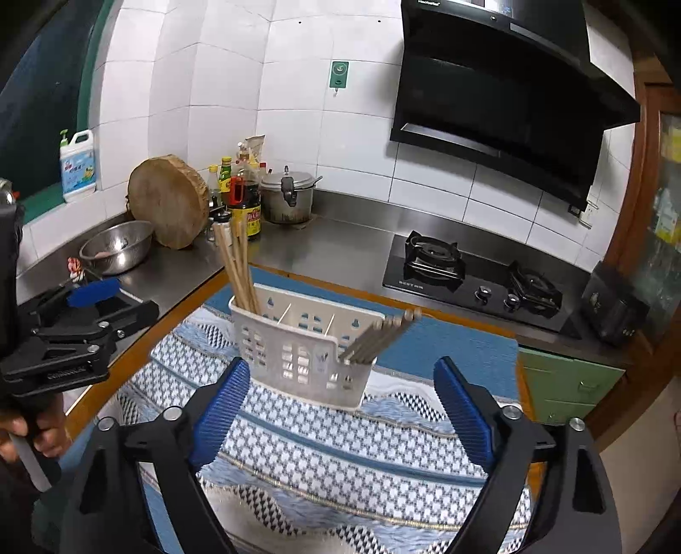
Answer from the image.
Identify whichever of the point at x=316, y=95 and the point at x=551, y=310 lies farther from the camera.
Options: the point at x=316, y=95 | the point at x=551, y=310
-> the point at x=316, y=95
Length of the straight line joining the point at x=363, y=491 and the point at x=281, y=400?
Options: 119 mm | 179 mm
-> 179 mm
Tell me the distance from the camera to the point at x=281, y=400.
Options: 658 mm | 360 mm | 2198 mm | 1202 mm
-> 360 mm
